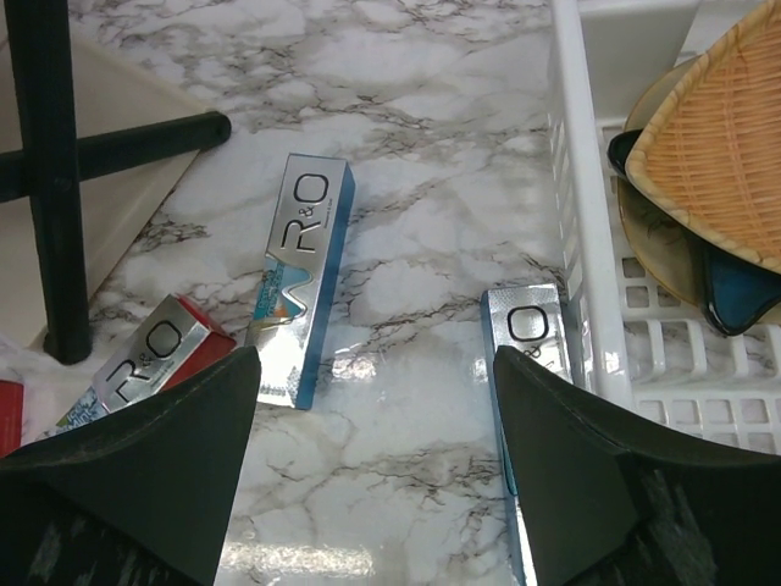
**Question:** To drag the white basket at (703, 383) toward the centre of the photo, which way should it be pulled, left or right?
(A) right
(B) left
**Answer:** B

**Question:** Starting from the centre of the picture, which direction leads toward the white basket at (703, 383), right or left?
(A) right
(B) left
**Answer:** A

